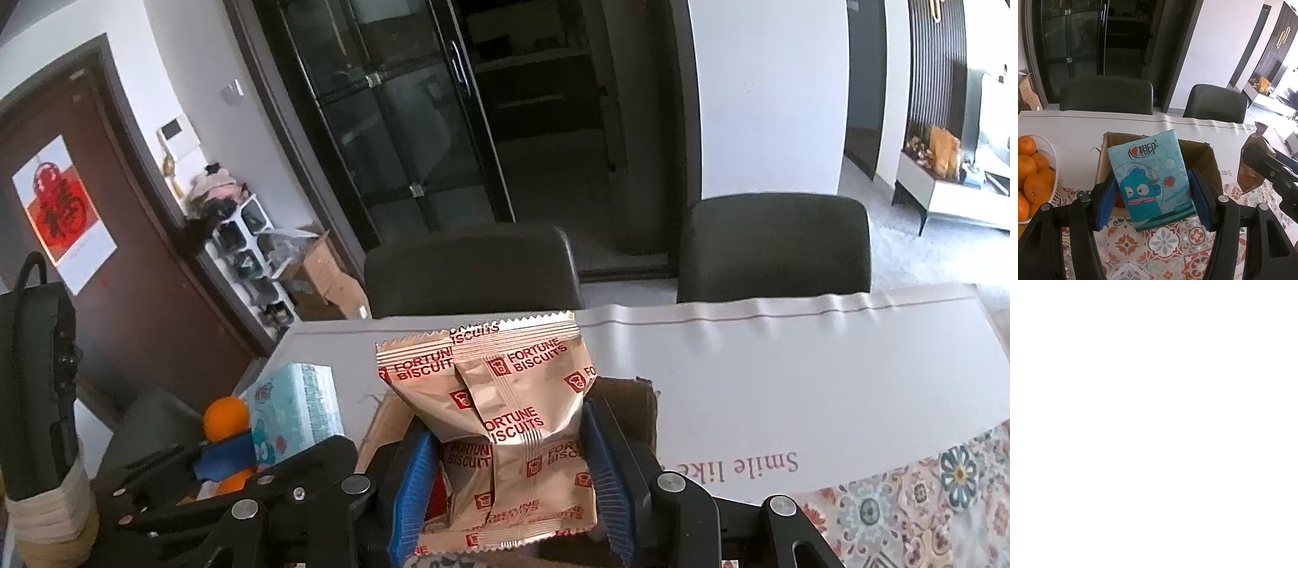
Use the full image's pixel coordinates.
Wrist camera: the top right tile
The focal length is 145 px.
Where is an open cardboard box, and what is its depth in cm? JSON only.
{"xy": [1205, 160], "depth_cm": 32.2}
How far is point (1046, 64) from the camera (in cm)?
106.4
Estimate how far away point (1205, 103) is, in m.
0.612
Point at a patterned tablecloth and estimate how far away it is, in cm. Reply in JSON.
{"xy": [1165, 240], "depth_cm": 29.0}
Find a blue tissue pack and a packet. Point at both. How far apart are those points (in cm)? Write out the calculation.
Blue tissue pack: at (1151, 176), depth ≈ 9.9 cm
Packet: at (1250, 176), depth ≈ 11.4 cm
Gap in the image plane ≈ 9.7 cm
Depth gap = 11.4 - 9.9 = 1.5 cm
Distance = √(gap in the image plane² + depth gap²) = √(9.7² + 1.5²) = 9.8 cm
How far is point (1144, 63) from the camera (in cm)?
142.8
